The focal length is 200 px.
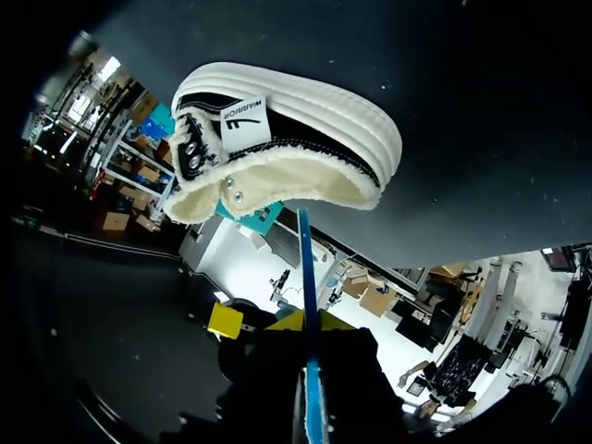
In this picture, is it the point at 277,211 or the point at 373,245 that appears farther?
the point at 277,211

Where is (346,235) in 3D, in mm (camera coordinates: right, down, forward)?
(113, -1, 578)

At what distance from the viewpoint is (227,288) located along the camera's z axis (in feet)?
12.703

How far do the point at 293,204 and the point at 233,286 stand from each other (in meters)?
3.757

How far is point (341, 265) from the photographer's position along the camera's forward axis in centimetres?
154.7

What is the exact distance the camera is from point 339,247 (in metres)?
1.405

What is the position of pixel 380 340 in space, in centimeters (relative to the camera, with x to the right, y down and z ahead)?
(123.1, 180.1, 282.6)

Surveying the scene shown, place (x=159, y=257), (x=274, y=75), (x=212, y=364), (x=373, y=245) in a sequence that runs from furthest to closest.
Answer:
1. (x=159, y=257)
2. (x=212, y=364)
3. (x=373, y=245)
4. (x=274, y=75)

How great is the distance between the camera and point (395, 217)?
0.232m

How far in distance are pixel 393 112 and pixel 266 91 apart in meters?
0.082

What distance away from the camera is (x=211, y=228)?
12.513 feet

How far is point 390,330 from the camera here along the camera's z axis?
2.798 metres

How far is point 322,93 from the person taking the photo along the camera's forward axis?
93 mm

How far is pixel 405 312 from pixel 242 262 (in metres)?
3.156

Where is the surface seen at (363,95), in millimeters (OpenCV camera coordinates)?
(33, -84, 91)

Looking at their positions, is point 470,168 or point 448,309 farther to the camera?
point 448,309

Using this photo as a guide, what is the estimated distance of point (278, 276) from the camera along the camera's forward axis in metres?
3.583

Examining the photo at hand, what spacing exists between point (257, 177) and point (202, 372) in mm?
3721

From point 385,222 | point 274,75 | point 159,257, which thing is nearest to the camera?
point 274,75

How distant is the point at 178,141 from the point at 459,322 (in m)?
3.014

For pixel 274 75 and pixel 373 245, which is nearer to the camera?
pixel 274 75

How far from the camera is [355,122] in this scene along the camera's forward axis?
0.300 ft

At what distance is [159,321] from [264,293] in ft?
7.086
